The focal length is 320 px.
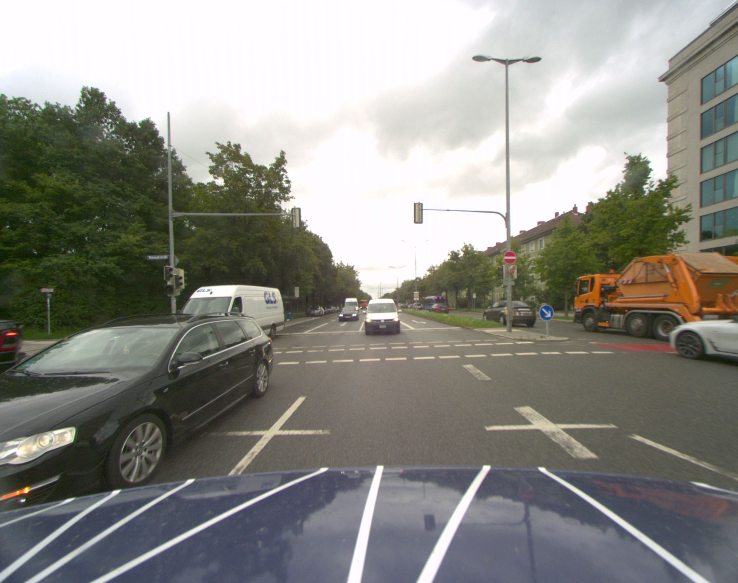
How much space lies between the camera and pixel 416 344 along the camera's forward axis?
1204 cm

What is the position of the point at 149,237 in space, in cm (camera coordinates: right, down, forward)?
(-1403, -344, 2110)

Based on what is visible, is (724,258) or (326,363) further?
(724,258)

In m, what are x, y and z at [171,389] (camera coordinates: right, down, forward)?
(-2.06, 1.04, 3.35)

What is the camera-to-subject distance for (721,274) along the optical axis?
382 inches

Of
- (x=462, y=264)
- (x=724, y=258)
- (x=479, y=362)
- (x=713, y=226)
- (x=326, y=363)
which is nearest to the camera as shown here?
(x=479, y=362)

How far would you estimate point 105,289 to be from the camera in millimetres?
18805

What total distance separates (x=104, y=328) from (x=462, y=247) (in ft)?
165

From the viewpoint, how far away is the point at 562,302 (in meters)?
37.1

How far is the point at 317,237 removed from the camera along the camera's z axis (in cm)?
5984

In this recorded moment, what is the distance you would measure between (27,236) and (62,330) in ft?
19.1

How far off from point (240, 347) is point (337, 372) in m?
3.17

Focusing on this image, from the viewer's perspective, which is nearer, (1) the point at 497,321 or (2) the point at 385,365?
(2) the point at 385,365

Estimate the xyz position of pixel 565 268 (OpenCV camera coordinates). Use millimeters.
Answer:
(17000, -1901, 26548)

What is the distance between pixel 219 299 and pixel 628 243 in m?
25.1

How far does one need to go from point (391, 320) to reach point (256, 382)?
11.0 meters

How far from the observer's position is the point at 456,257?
55.0 meters

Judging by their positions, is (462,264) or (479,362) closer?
(479,362)

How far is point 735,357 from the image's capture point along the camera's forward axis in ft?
21.0

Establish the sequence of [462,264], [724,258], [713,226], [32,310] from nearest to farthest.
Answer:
[724,258] → [32,310] → [713,226] → [462,264]

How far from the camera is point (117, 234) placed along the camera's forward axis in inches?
778

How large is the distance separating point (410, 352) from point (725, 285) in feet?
34.4

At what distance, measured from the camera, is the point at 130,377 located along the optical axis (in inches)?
171
